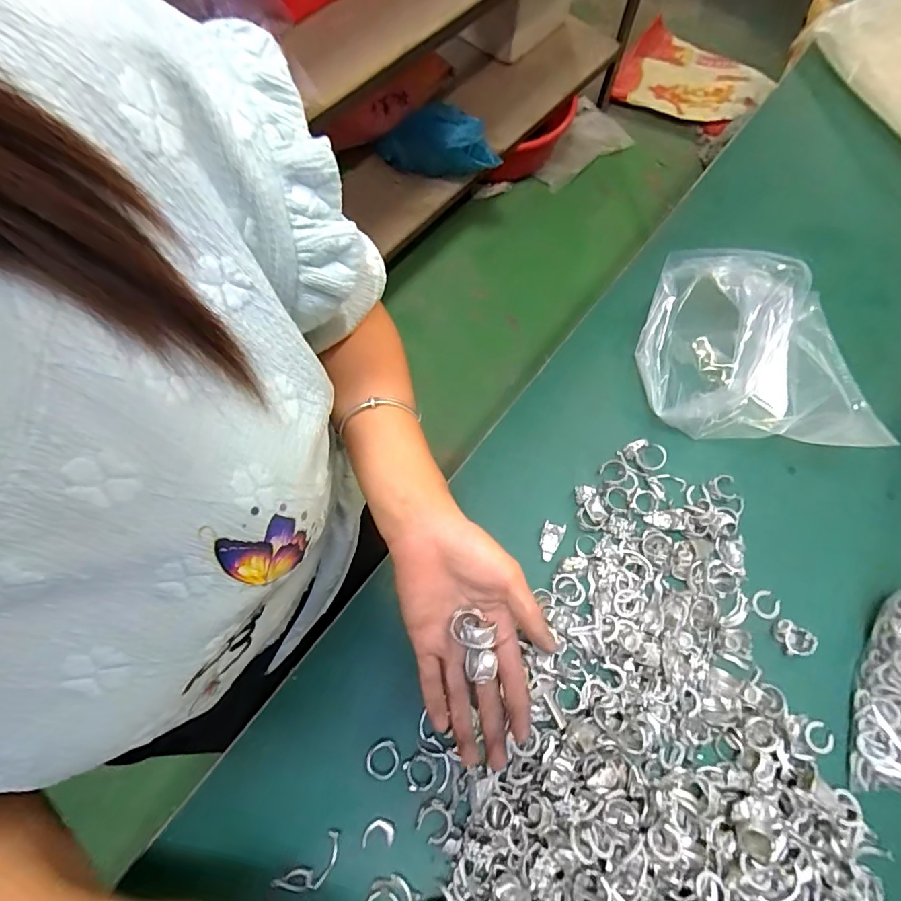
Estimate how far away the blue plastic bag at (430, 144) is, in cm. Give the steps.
Opposite edges: (377, 154), (496, 154)
Physical span ≈ 28.6 cm
Apparent span = 496 - 377 = 119 px
Focal length ≈ 490 px
Distance = focal length × physical span / apparent span = 490 × 28.6 / 119 = 117.8 cm
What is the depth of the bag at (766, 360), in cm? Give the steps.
Opposite edges: (667, 257), (896, 445)
Physical span ≈ 26.8 cm
Apparent span = √((896 - 667)² + (445 - 257)²) = 296 px
Distance = focal length × physical span / apparent span = 490 × 26.8 / 296 = 44.4 cm
